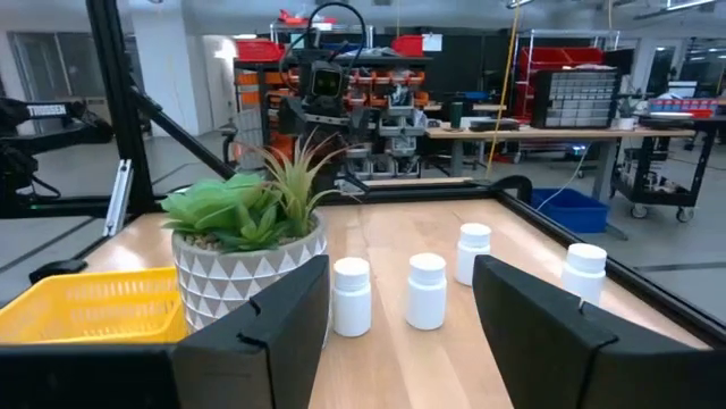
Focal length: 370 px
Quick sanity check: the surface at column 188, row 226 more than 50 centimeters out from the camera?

No.

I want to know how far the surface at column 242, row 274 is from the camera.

Around 28.6 centimeters.

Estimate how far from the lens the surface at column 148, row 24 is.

Roughly 457.9 centimeters from the viewpoint.

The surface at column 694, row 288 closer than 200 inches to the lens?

Yes.

